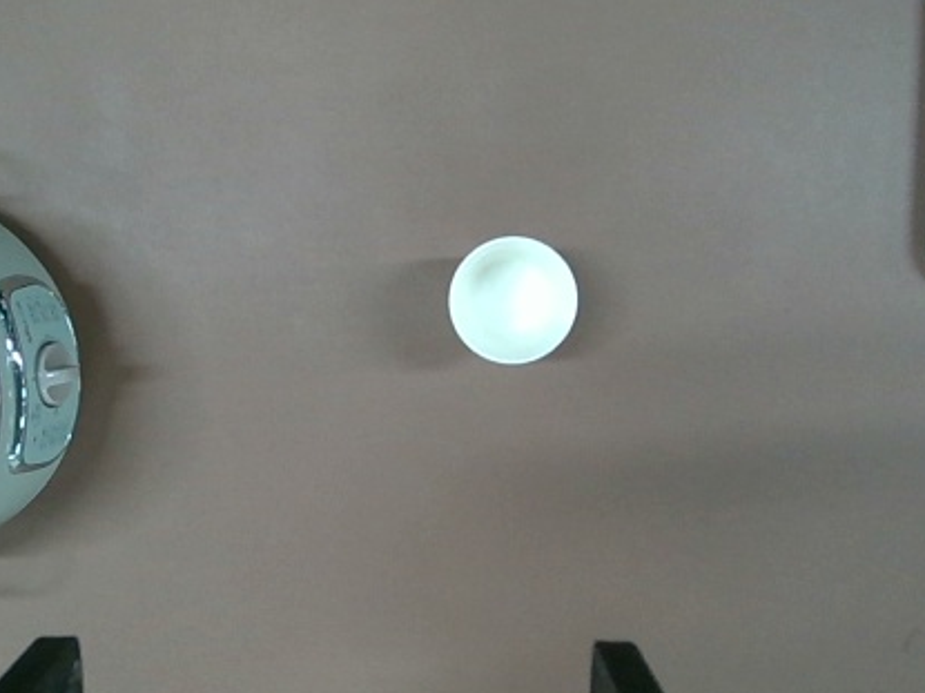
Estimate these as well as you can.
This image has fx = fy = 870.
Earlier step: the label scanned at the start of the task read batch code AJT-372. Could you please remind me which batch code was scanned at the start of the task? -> The batch code scanned was AJT-372.
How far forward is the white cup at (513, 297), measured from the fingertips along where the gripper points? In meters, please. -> 0.405 meters
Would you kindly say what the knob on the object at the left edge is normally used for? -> Turning to adjust a setting
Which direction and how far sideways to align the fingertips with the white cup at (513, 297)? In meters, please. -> 0.090 meters right
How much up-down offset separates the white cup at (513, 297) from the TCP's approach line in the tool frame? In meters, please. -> 0.069 meters up
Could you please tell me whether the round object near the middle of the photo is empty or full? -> It appears to be empty.
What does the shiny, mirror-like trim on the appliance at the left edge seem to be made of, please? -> Chrome or chrome-coated plastic
